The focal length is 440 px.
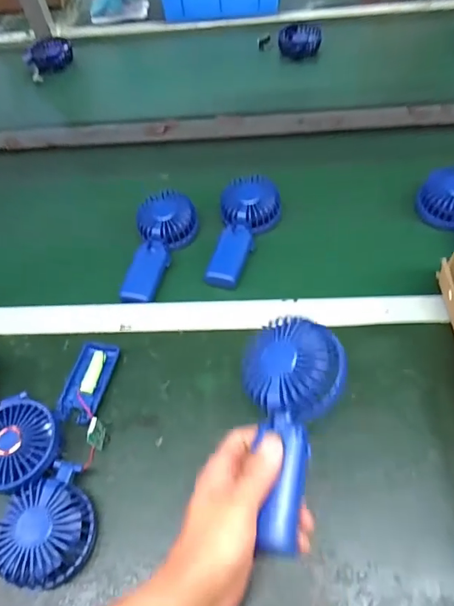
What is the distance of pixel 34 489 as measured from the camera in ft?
1.32

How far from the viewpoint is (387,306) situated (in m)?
0.55

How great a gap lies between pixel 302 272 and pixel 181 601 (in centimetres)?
86.0

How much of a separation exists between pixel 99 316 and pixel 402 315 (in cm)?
37.0

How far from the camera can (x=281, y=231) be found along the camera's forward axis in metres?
1.05

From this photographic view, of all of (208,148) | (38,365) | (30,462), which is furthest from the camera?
(208,148)

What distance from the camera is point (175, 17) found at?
101.3cm

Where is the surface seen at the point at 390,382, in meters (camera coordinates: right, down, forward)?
(0.179, 0.087, 0.480)

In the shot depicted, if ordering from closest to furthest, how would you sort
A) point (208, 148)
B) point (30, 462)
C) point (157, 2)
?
point (30, 462) → point (208, 148) → point (157, 2)

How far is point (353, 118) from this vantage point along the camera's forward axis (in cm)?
76.8

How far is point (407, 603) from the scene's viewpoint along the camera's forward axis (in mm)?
363

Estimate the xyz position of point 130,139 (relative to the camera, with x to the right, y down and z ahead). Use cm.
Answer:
(-17.5, -29.7, 79.5)

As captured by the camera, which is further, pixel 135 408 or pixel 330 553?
pixel 135 408

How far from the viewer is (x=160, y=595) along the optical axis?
285mm

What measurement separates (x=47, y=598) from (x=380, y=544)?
299 mm

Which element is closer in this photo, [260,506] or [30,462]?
[260,506]

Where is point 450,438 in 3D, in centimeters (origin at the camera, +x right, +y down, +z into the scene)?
(22.0, 13.3, 43.0)

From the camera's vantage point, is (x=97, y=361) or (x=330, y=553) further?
(x=97, y=361)

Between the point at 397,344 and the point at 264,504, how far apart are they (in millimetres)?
271

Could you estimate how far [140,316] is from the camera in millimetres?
548

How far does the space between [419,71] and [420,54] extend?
44 millimetres

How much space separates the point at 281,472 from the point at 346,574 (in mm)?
131

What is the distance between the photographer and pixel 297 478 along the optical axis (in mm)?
332
